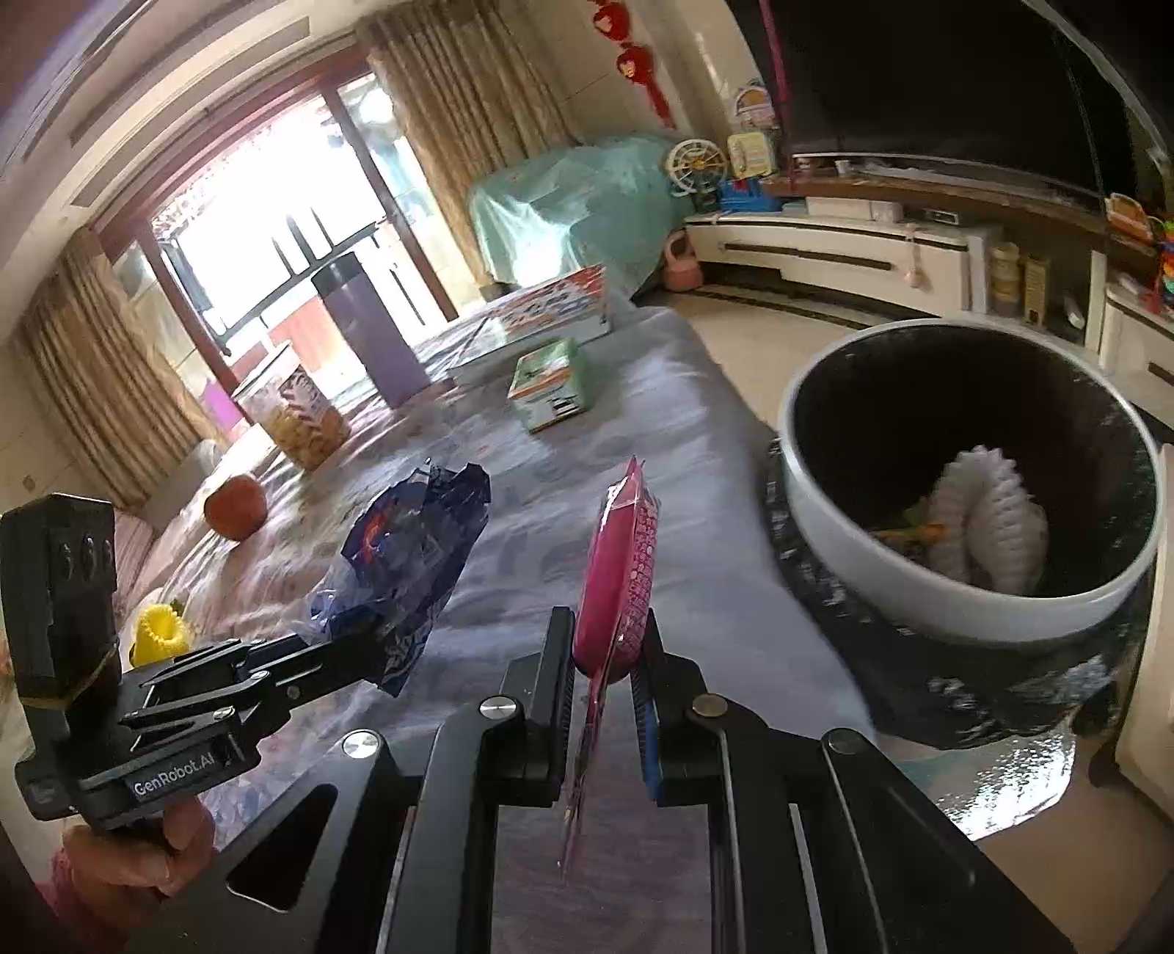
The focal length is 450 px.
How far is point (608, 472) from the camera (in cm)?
23.9
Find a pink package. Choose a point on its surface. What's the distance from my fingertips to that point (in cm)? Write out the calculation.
Where the fingertips would meet: pixel (599, 627), depth: about 12.9 cm
Pink package: pixel (617, 588), depth: about 8.8 cm
Forward = object depth - fingertip depth = 8.8 - 12.9 = -4.1 cm
Right of the fingertips: about 0.3 cm
Down from the fingertips: about -2.0 cm
Total distance = sqrt(forward^2 + right^2 + down^2) = sqrt((-4.1)^2 + 0.3^2 + (-2.0)^2) = 4.6 cm
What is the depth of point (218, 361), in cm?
177.5
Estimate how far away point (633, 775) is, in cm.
12.7
